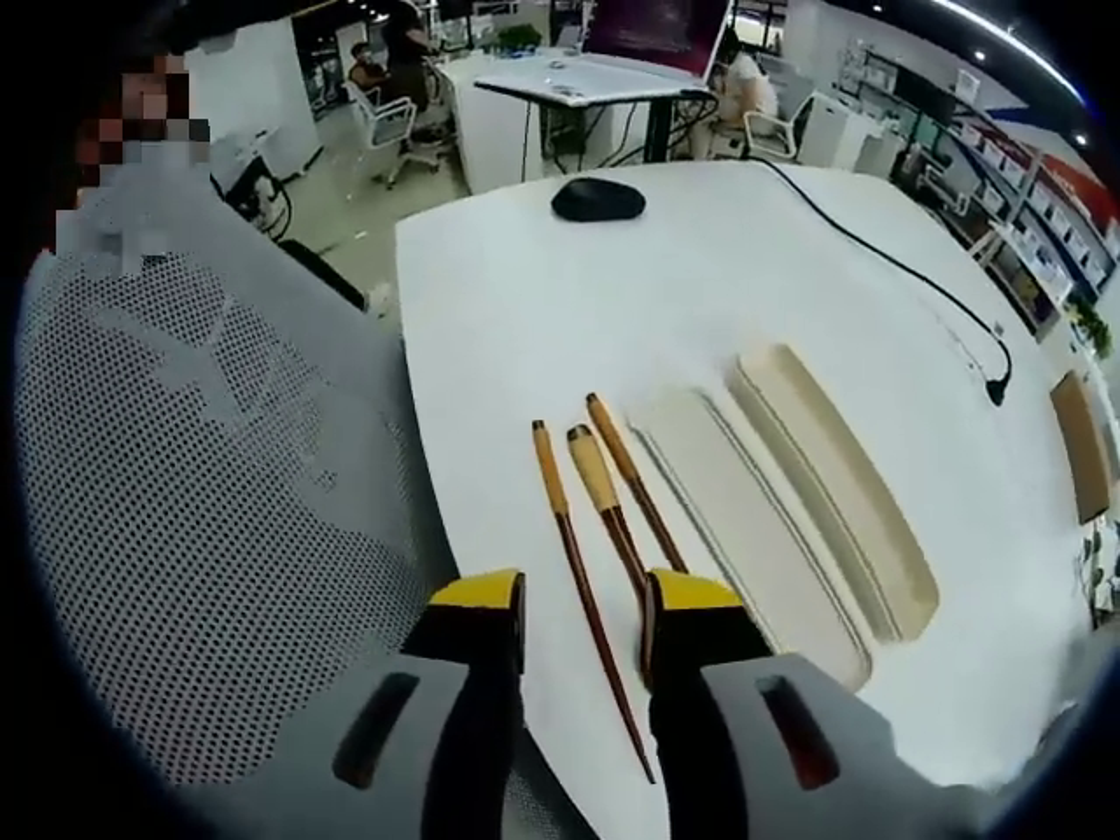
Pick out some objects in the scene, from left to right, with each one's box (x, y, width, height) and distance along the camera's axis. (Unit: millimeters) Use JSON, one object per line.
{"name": "wooden chopstick", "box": [532, 420, 124, 364], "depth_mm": 202}
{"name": "black computer mouse", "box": [551, 177, 95, 45], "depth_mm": 342}
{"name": "wooden chopstick", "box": [567, 425, 79, 182], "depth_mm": 216}
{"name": "wooden chopstick", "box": [586, 394, 102, 180], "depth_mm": 230}
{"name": "beige plastic case", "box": [628, 388, 244, 302], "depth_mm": 201}
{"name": "beige plastic case", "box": [728, 345, 212, 295], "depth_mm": 168}

